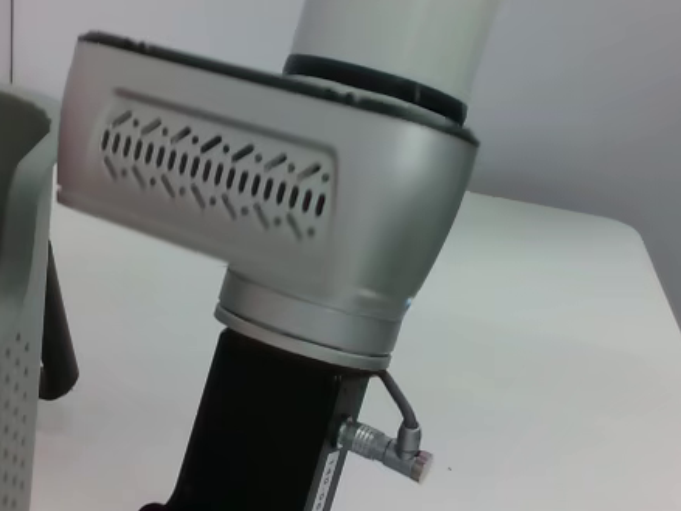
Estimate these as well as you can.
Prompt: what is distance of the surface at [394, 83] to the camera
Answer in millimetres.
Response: 221 millimetres

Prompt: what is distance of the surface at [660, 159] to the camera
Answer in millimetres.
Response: 858 millimetres

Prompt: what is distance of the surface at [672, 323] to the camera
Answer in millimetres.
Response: 690 millimetres

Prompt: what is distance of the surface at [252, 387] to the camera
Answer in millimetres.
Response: 225 millimetres

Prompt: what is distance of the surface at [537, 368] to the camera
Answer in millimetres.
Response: 602 millimetres

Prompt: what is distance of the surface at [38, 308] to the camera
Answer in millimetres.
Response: 329 millimetres

